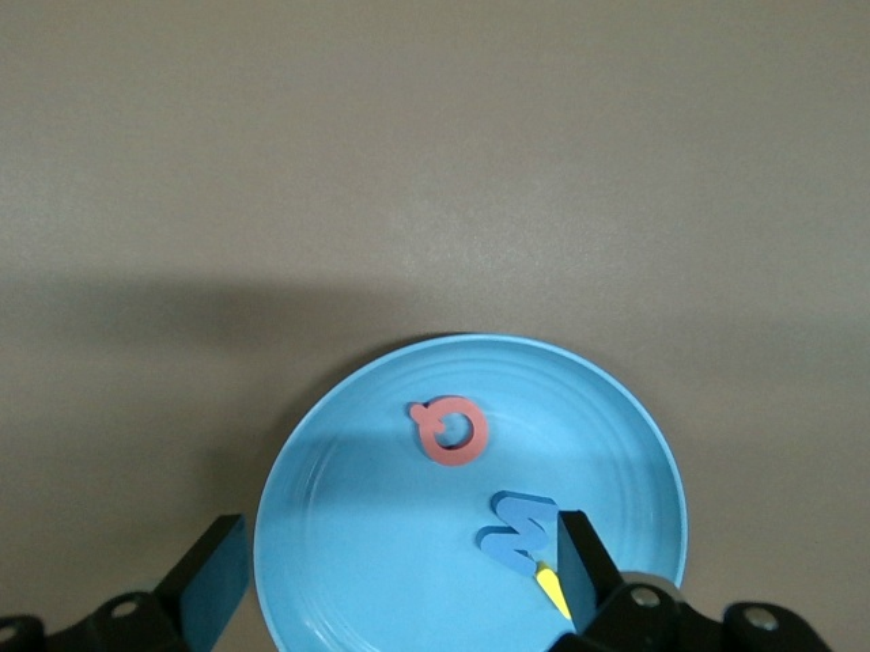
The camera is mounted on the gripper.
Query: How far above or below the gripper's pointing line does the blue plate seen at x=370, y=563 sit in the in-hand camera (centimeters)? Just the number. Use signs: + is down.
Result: +6.1
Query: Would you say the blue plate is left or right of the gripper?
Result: left
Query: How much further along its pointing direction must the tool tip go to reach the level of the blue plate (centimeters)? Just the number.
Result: 7.8
